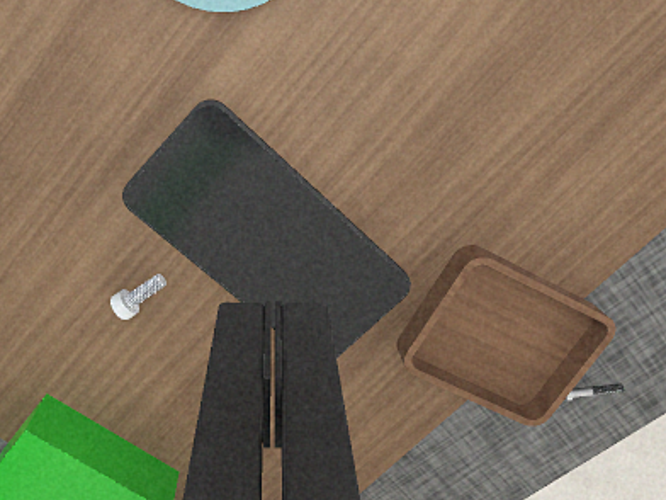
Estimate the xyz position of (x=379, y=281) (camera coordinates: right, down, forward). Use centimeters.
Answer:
(2.4, 1.6, 30.1)

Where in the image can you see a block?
(84,482)

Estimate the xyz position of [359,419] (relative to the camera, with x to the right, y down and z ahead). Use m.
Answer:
(0.015, 0.101, 0.345)

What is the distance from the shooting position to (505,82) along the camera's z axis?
0.906 ft

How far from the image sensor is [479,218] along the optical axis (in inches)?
11.93

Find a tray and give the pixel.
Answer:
[503,337]

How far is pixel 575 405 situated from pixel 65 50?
1.152 feet

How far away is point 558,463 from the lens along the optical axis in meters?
0.377

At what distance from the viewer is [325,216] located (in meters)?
0.283

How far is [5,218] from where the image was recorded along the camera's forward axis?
0.270 metres

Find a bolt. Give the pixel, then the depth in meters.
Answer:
(136, 296), 0.284 meters

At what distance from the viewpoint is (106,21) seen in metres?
0.240

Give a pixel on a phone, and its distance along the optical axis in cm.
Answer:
[262,225], 28.0 cm

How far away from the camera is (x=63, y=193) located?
269mm

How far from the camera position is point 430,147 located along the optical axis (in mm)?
284
